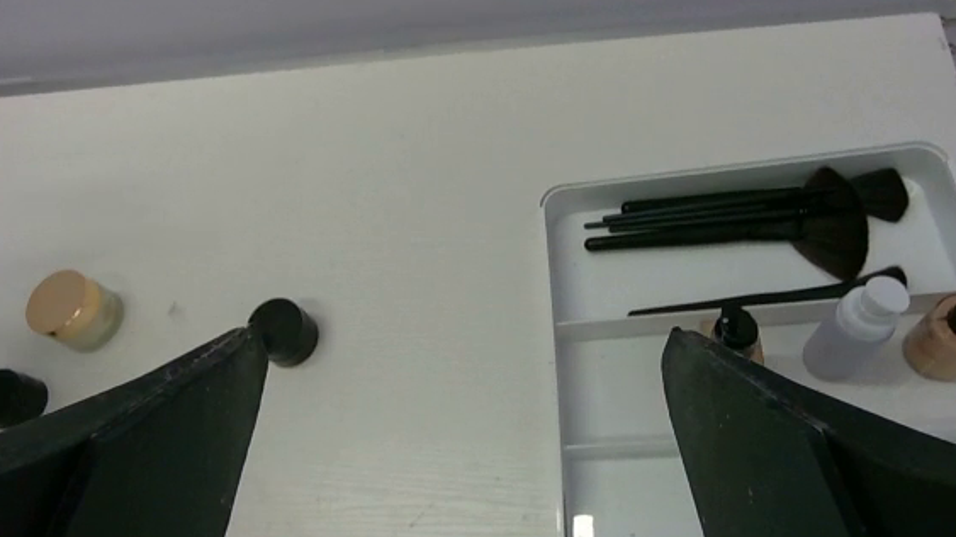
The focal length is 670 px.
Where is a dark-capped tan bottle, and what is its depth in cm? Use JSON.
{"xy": [739, 335], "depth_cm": 35.0}
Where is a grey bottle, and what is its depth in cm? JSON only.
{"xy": [860, 327], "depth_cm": 34.6}
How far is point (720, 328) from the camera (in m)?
0.357
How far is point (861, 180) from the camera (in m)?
0.456
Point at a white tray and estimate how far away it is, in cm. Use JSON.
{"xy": [600, 437], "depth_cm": 42.9}
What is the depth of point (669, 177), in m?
0.467
